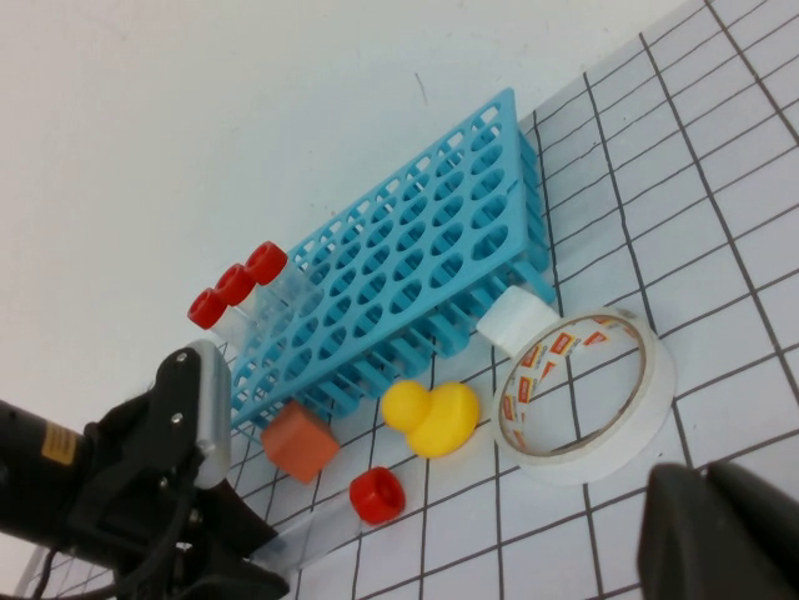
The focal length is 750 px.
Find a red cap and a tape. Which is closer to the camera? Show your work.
Red cap: at (376, 490), depth: about 39.6 cm
Tape: at (583, 461), depth: about 32.6 cm
Depths: 32.6 < 39.6
Closer to the camera: tape
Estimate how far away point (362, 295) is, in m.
0.502
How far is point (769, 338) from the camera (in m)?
0.319
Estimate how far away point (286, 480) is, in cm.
50.6
